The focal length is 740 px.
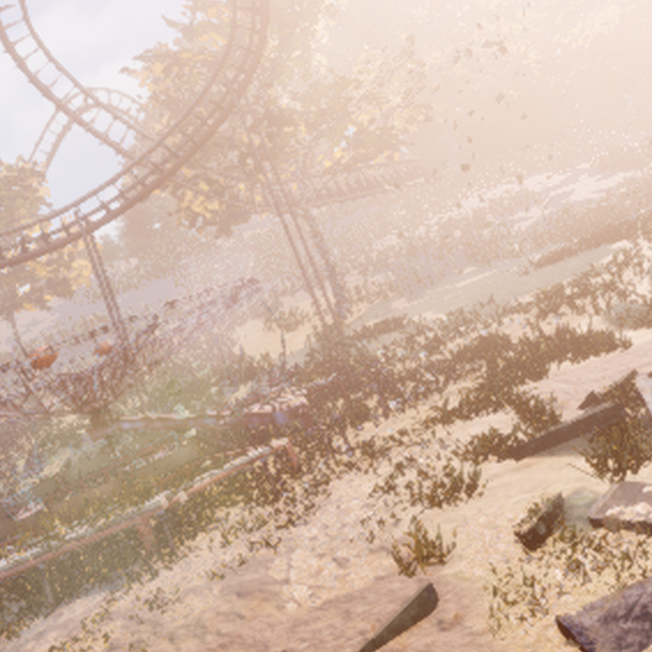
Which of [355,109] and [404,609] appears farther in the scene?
[355,109]

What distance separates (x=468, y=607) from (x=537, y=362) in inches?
358

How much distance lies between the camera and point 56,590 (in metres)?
13.4

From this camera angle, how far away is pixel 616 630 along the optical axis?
6.72 m

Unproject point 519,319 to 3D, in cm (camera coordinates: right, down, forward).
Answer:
(537, -42, 2157)

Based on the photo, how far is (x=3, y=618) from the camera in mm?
12570

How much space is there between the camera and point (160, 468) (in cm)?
1642

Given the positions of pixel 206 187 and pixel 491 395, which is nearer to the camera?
pixel 491 395

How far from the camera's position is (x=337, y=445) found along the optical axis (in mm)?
15732

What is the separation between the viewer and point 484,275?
124 feet

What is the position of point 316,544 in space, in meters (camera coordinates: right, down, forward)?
(-0.18, 2.83, 10.95)

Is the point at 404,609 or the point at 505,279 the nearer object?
the point at 404,609

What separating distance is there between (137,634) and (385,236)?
175 feet

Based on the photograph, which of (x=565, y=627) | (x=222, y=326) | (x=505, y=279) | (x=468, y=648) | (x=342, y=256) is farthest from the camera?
(x=342, y=256)

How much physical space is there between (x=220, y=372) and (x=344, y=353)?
431 inches

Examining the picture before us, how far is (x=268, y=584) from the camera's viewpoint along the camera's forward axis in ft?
33.6

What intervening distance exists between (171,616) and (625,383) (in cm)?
746

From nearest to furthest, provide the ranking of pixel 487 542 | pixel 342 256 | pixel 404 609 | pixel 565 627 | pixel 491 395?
1. pixel 565 627
2. pixel 404 609
3. pixel 487 542
4. pixel 491 395
5. pixel 342 256

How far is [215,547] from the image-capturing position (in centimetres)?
1241

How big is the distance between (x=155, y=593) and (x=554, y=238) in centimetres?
3431

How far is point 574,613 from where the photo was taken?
7.03 meters

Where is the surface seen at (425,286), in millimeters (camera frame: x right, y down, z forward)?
(5293, -2496, 41094)

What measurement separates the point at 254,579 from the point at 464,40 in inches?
2370
